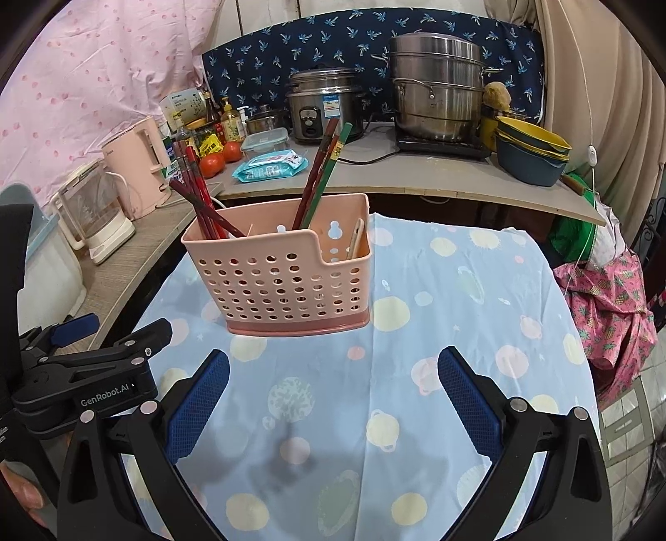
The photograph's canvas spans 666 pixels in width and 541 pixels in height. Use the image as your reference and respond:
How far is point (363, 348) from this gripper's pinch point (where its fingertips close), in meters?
0.165

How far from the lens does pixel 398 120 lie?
0.655 metres

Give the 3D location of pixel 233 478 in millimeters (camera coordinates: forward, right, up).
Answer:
(187, -102, -200)

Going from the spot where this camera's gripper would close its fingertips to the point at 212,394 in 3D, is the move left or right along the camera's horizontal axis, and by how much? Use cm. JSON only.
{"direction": "left", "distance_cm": 5.2}

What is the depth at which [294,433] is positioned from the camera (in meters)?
0.222

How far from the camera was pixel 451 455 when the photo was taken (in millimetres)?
188

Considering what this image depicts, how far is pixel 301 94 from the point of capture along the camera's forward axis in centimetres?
63.5

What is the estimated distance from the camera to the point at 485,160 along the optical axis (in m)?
0.612

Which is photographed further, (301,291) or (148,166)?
(148,166)

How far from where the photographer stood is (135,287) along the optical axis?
354 millimetres

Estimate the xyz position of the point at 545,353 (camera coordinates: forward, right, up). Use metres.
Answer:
(0.240, 0.271, -0.095)

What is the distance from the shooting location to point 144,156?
1.521ft

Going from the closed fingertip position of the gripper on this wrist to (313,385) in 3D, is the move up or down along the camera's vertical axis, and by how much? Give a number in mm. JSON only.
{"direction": "down", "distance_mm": 76}

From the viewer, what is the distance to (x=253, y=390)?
0.844ft

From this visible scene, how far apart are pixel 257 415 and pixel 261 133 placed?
2.745 feet

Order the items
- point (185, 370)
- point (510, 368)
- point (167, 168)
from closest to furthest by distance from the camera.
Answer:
point (510, 368) < point (185, 370) < point (167, 168)

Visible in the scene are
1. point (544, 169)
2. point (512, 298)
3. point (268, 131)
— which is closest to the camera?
point (512, 298)

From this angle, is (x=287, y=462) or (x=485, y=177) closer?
(x=287, y=462)

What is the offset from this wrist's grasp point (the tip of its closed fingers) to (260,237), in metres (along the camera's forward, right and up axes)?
(0.078, -0.063, 0.071)

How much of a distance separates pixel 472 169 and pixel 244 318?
632mm

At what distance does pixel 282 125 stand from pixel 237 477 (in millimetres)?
1060

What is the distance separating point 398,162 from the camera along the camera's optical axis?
0.603m

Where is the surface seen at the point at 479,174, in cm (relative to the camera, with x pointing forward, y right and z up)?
(54.3, 36.7, 26.6)

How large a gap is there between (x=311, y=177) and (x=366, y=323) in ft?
0.585

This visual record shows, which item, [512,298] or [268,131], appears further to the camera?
[268,131]

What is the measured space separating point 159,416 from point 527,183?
0.788 meters

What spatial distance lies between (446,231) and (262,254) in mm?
336
